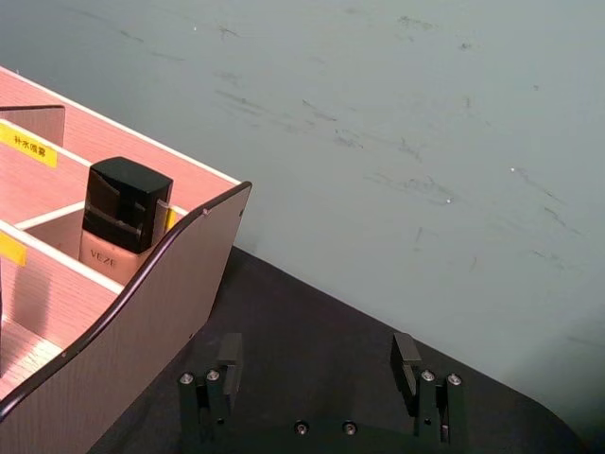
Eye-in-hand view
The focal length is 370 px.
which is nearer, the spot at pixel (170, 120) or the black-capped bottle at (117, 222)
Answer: The black-capped bottle at (117, 222)
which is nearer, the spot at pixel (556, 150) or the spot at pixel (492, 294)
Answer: The spot at pixel (556, 150)
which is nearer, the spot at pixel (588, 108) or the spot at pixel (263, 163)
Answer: The spot at pixel (588, 108)
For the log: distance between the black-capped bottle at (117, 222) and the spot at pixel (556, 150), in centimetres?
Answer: 36.1 centimetres
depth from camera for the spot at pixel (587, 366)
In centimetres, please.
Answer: 38.8 centimetres
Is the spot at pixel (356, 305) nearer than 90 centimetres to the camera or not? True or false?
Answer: True
